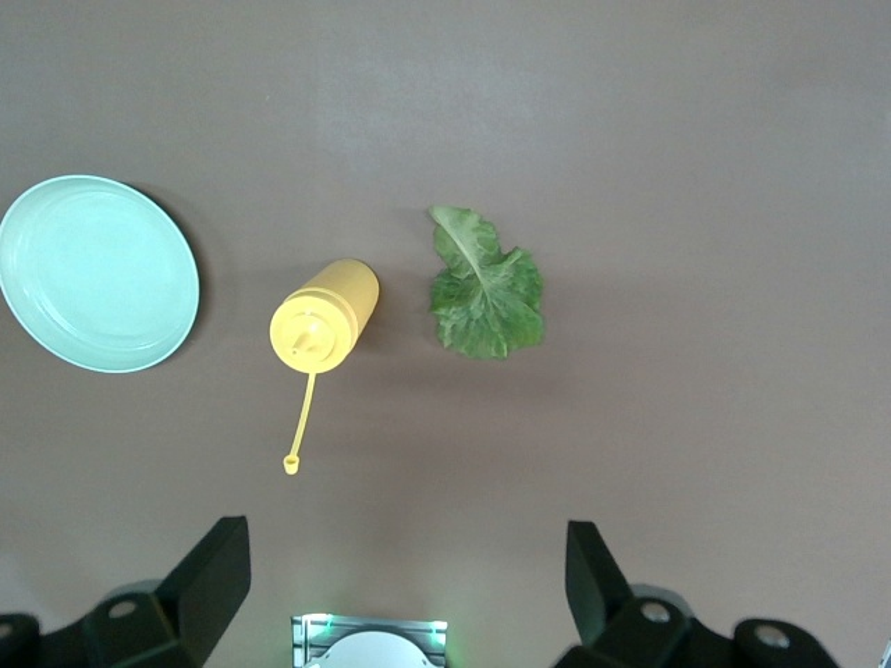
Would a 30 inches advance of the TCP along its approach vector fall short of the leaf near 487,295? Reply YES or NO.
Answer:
NO.
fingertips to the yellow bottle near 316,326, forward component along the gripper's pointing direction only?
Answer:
9.4 inches.
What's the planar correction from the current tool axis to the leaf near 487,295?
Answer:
Right: 2.1 inches, up: 2.2 inches.
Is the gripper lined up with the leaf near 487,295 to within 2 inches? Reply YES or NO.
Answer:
NO.
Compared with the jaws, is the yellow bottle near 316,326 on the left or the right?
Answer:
Left.
